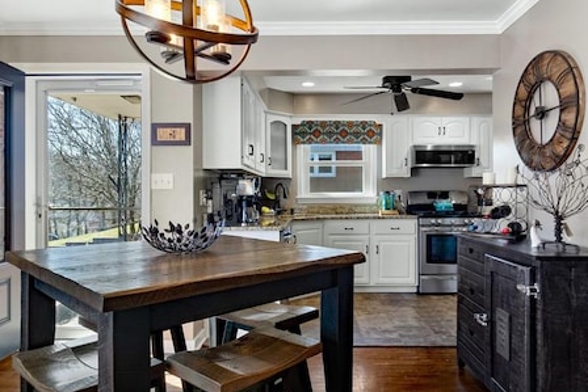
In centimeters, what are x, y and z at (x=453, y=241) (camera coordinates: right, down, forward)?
(182, 53, 465)

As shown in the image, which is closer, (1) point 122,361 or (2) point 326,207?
(1) point 122,361

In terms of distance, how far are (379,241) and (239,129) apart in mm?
2231

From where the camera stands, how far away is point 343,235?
484cm

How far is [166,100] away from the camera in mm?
3208

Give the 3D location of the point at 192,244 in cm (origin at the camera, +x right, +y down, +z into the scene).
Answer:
(-39, 19, 162)

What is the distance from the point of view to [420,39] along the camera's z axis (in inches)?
122

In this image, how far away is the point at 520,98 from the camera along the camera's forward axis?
2.67m

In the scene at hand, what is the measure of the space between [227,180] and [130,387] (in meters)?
3.03

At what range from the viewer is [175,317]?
1.16 metres

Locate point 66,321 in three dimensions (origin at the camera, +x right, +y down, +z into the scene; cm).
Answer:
(-189, 105, 355)

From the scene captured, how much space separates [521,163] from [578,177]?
578 mm

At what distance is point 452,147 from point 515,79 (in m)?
2.41

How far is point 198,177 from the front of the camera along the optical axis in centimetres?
338

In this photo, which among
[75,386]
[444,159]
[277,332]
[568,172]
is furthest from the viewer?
[444,159]

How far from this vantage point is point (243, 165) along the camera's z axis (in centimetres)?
362

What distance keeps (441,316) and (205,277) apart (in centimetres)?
328

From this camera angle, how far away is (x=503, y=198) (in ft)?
9.95

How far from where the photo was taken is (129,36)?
4.88 ft

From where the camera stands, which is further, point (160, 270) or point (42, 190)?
point (42, 190)

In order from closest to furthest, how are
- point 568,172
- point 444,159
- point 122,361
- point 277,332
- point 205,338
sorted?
point 122,361 → point 277,332 → point 568,172 → point 205,338 → point 444,159

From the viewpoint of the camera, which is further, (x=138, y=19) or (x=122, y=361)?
(x=138, y=19)

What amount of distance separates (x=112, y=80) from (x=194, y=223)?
1.30m
